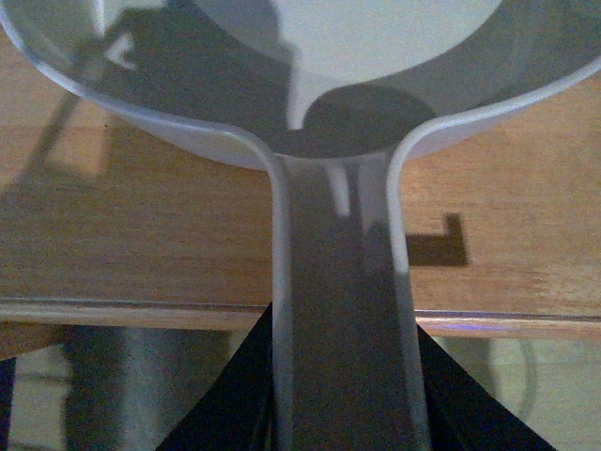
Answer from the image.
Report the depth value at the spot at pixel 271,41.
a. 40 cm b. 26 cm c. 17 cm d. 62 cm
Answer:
c
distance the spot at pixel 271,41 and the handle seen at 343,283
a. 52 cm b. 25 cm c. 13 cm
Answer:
c
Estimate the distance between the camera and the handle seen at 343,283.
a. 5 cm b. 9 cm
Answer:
b
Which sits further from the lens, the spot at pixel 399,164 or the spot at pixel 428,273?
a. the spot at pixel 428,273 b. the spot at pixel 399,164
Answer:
a
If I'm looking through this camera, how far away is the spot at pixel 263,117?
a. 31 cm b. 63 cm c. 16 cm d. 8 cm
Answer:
c
